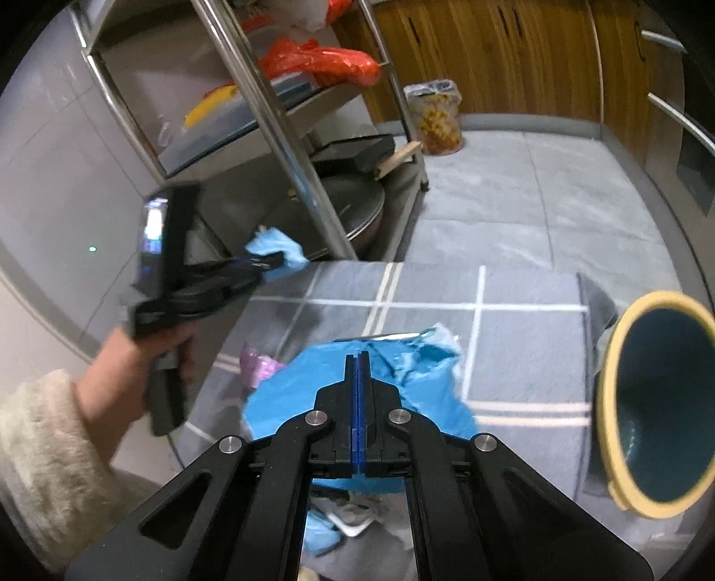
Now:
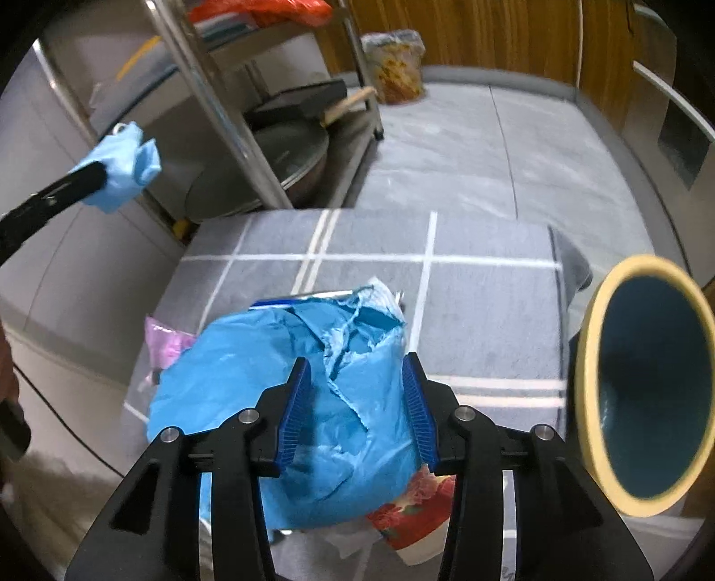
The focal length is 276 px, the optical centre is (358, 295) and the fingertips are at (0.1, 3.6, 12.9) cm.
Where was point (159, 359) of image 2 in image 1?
[254, 380]
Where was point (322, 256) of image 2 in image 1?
[389, 304]
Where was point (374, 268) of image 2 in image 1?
[435, 315]
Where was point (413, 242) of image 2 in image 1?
[466, 293]
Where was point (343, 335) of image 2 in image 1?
[410, 358]
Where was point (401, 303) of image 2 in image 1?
[458, 344]
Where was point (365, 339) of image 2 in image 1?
[426, 366]
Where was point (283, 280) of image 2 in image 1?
[354, 323]
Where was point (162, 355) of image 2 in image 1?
[256, 377]
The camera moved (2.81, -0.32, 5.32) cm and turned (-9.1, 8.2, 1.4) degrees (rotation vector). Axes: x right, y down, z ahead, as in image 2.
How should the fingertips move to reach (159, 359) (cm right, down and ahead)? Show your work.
Match in image 1: (254, 380)
Lens distortion: too large to triangulate
Depth by eye ≈ 16.5 cm
Right of the camera ≈ -15.2 cm
Down from the camera ≈ 4.9 cm
From the fingertips = (right, down, depth) - fingertips = (-15.2, 4.9, 16.5) - (0.1, 3.6, 12.9) = (-15.3, 1.3, 3.6) cm
Between the fingers? no
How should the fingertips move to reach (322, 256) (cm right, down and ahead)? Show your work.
Match in image 1: (389, 304)
Lens distortion: small
Corrected for the turn = (389, 304) rotated by (9.1, -8.2, -1.4) degrees = (349, 260)
Disparity in x = 349 - 322 = 27 px
Pixels from centre = 349 - 358 = -9 px
Depth = (focal length * move right - pixels from centre * move ahead) / disparity = (276 * 2.81 - (-9) * 5.32) / 27 = (775.56 - (-47.88)) / 27 = 823.44 / 27 = 30.5 cm
Right of the camera = (x - centre x) * depth / focal length = (322 - 358) * 30.5 / 276 = -4.0 cm
Down from the camera = (y - centre y) * depth / focal length = (256 - 295) * 30.5 / 276 = -4.3 cm
From the fingertips = (right, down, depth) - fingertips = (-4.0, -4.3, 30.5) - (0.1, 3.6, 12.9) = (-4.1, -7.9, 17.6) cm
Between the fingers? no
